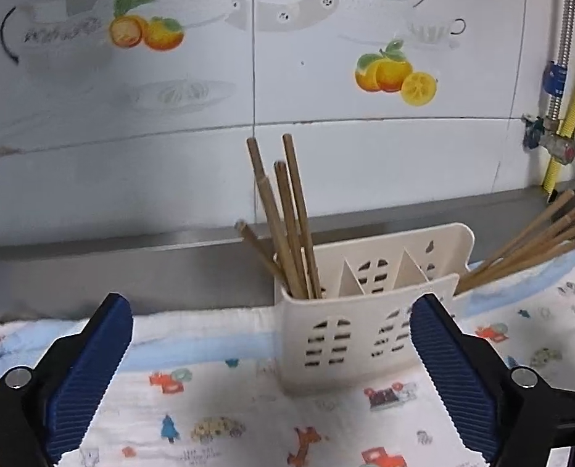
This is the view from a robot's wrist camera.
Question: Which one is closer up, pixel (x=551, y=316) or pixel (x=329, y=15)? Answer in JSON.
Answer: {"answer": "pixel (x=329, y=15)"}

Question: Depth check: which is nearer the camera, pixel (x=543, y=92) or pixel (x=379, y=73)? Answer in JSON.
Answer: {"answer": "pixel (x=379, y=73)"}

Question: what is distance of pixel (x=150, y=160) to the camera
Use mm. Answer in JSON.
Answer: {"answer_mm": 340}

Question: Estimate the camera's range to pixel (x=205, y=444). Use mm. Answer in JSON.
Answer: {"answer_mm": 306}

Question: I need to know if pixel (x=113, y=159) is closer than 200 mm to the camera. Answer in JSON.
Answer: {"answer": false}

